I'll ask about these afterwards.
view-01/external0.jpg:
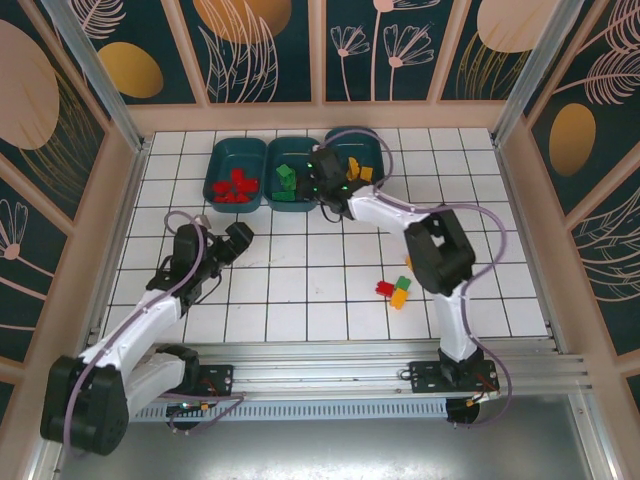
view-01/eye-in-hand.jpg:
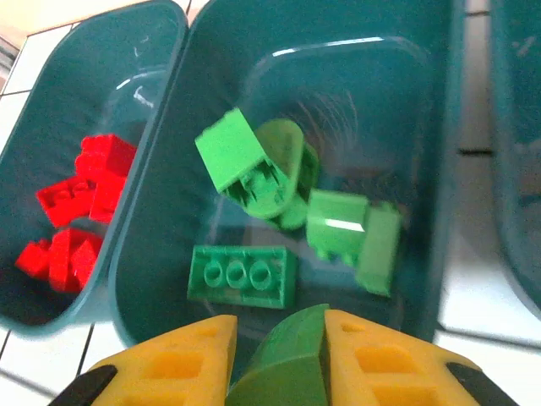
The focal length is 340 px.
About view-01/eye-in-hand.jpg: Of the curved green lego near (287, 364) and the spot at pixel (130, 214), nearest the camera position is the curved green lego near (287, 364).
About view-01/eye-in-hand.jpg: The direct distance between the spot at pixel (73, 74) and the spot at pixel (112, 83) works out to 34mm.
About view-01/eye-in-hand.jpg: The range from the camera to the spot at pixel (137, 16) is 261mm.
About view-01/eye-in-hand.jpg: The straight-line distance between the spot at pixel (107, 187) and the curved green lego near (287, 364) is 233mm.
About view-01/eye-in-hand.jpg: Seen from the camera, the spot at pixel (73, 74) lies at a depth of 304mm.
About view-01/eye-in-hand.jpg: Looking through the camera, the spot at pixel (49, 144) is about 297mm away.
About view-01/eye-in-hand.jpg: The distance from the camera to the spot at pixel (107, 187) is 263mm.
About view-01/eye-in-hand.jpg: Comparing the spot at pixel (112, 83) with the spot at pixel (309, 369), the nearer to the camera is the spot at pixel (309, 369).
